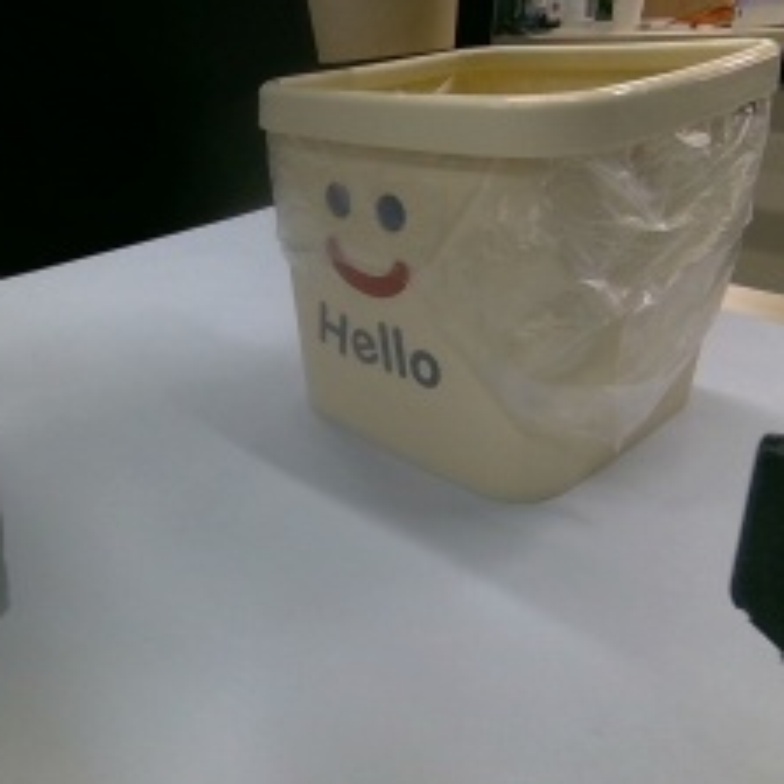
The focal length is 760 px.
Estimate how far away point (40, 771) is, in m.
0.200
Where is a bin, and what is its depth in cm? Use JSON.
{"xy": [509, 253], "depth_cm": 23.9}
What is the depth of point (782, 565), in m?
0.074
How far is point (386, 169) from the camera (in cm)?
26.3
